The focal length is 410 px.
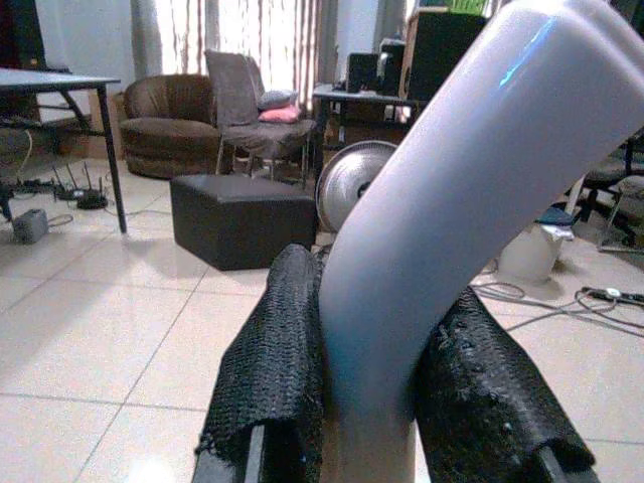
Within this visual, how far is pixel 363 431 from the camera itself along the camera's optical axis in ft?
0.24

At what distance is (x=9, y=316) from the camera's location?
118.6cm

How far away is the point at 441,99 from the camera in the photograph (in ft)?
0.22

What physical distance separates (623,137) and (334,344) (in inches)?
2.20

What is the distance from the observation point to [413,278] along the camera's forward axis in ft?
0.21

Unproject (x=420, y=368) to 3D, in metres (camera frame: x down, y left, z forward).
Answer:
(0.022, -0.016, 0.068)

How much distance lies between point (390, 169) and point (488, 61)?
21 mm

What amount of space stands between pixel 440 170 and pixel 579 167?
0.02 m

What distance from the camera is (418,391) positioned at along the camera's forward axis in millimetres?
69

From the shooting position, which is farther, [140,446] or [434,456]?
[140,446]

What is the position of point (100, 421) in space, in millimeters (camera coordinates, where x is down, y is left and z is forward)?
(399, 492, 892)

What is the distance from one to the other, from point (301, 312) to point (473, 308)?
0.096ft

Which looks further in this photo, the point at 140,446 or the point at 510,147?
the point at 140,446

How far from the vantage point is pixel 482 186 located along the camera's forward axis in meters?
0.06

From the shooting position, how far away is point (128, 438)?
85.9 cm

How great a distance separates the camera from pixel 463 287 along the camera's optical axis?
6.6 centimetres

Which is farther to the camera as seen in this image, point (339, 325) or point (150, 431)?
point (150, 431)

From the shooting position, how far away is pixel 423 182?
0.06m

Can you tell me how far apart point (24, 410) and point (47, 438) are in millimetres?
109

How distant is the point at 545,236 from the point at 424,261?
1616mm

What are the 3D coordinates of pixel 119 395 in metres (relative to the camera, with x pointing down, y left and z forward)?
(0.369, 0.482, 0.955)
